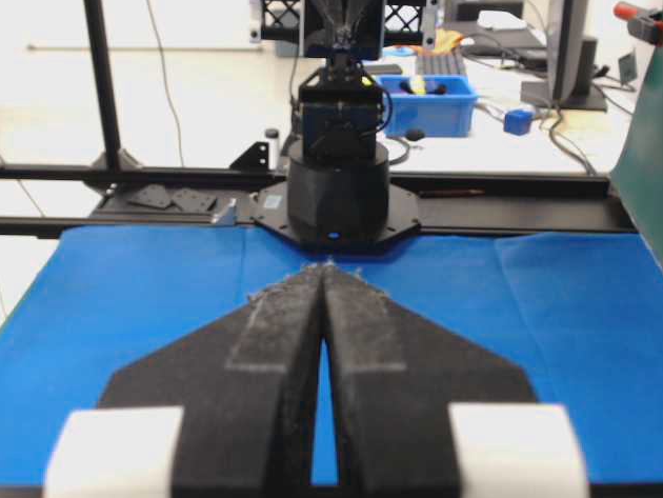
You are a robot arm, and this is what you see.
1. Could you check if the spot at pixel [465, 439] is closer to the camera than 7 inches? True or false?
True
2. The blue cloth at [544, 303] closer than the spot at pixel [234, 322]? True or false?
False
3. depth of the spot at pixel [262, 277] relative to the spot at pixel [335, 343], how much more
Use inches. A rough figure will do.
Approx. 26 inches
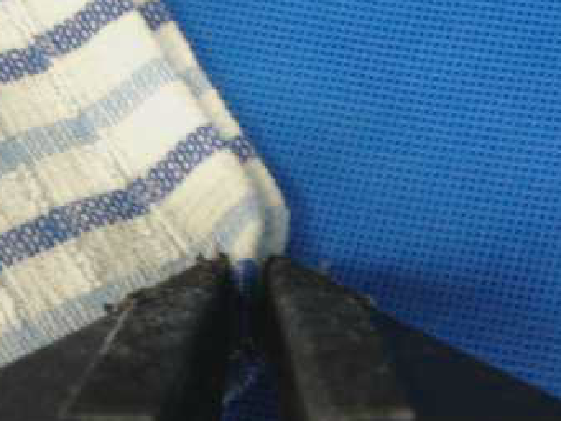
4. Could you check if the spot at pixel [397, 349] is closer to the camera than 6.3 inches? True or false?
True
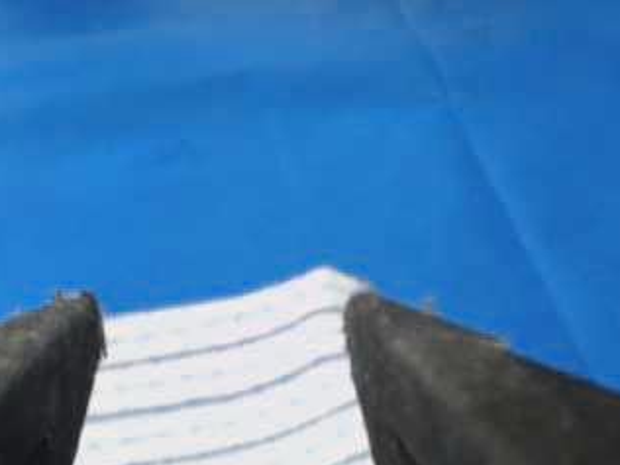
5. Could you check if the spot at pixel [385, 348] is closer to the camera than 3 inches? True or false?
False
